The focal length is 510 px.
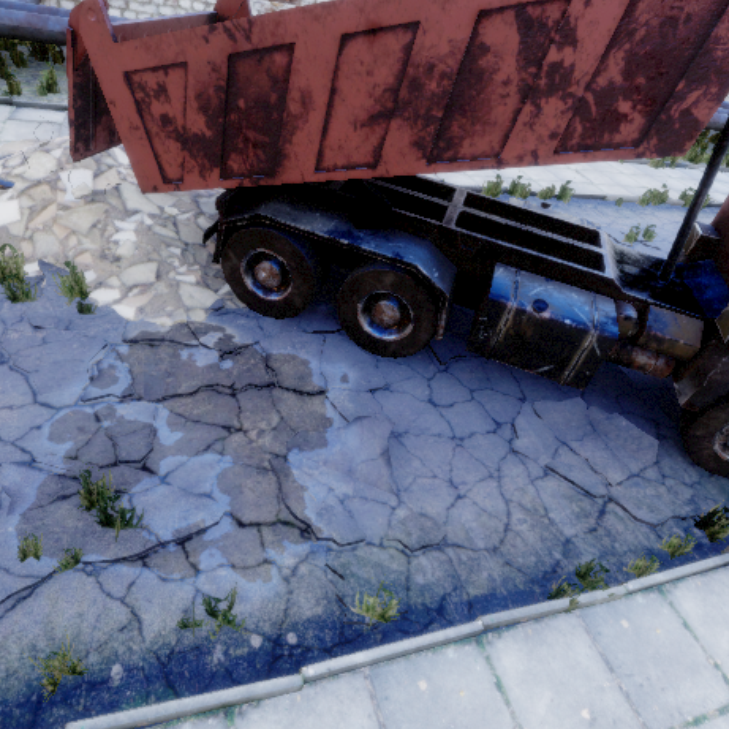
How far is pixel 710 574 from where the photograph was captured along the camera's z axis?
5104 millimetres

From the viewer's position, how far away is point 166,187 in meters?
5.78

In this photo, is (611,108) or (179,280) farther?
(179,280)

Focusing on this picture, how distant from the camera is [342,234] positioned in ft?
19.1

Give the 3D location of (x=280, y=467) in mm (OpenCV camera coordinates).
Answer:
(-831, 1013, 4945)

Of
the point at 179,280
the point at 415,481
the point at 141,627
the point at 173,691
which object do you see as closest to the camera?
the point at 173,691

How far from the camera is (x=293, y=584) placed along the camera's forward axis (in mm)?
4170

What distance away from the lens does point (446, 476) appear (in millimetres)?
5365

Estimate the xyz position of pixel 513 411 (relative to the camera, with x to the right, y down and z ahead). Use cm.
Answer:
(184, 59, 636)

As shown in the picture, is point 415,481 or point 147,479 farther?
point 415,481

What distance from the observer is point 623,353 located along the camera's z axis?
594cm

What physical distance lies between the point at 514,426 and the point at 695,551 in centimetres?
216

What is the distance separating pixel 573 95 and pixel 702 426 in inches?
155

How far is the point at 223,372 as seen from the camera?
225 inches

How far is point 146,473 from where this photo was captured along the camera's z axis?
4.62 metres

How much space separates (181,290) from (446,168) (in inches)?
149

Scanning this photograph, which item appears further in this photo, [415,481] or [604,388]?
[604,388]

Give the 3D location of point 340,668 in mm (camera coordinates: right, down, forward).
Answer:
(-177, 2206, 3641)

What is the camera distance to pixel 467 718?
3.69 metres

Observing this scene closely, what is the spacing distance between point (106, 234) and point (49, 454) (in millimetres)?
3459

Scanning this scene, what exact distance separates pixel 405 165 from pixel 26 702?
5.15m

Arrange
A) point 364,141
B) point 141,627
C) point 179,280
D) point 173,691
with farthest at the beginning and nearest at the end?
point 179,280, point 364,141, point 141,627, point 173,691

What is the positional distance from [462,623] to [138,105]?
5.97m
